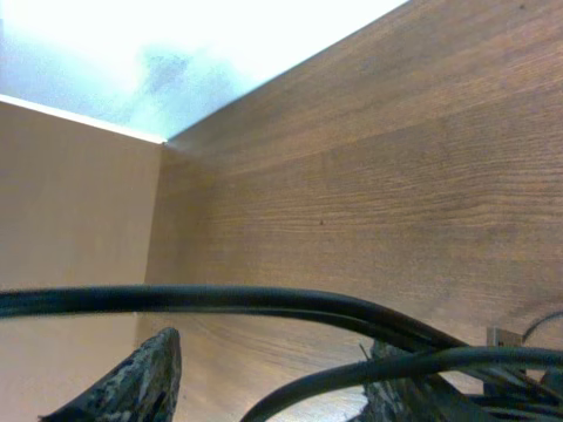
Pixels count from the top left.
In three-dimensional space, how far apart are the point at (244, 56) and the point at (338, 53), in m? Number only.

0.146

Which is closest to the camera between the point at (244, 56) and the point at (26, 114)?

point at (244, 56)

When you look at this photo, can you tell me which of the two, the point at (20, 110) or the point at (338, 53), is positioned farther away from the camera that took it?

point at (20, 110)

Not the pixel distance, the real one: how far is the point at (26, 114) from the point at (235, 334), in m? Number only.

0.663

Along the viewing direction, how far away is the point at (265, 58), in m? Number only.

0.560

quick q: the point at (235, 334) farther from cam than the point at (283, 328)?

yes

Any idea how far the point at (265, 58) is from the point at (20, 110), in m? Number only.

0.584

